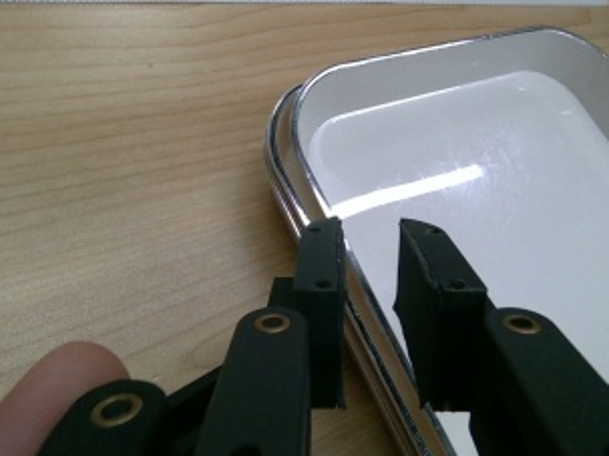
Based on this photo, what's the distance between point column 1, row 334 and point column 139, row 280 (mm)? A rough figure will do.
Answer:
33
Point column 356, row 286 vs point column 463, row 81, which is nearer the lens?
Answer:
point column 356, row 286
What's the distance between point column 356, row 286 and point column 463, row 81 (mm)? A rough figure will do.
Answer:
125
